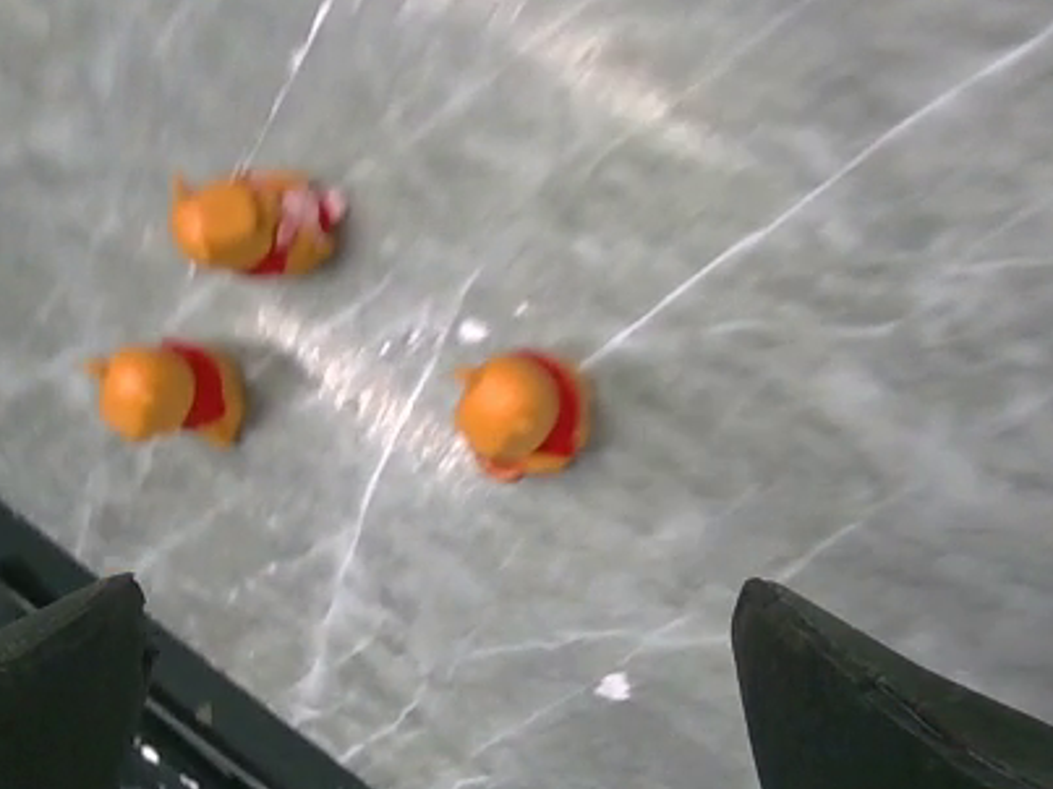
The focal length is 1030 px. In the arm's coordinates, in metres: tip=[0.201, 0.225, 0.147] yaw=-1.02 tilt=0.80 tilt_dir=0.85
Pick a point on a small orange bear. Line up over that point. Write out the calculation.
Small orange bear: at (526, 403)
Going straight down, the gripper lands at: (610, 489)
Offset right in the image: about -0.012 m
Offset up in the image: about 0.025 m
Image right, in the arm's axes = (cos(yaw), sin(yaw)) = (cos(-1.02), sin(-1.02)) = (0.523, -0.852)
Image up, in the arm's axes = (-sin(yaw), cos(yaw)) = (0.852, 0.523)
Move = offset right * image right + offset up * image up = -0.012 * (0.523, -0.852) + 0.025 * (0.852, 0.523) = (0.015, 0.023) m
New position = tip + move = (0.201, 0.225) + (0.015, 0.023) = (0.216, 0.248) m
Length of the move = sqrt(0.015^2 + 0.023^2) = 0.027 m
Lined up to begin with (within 0.02 m)? 0.027 >= 0.02, so no
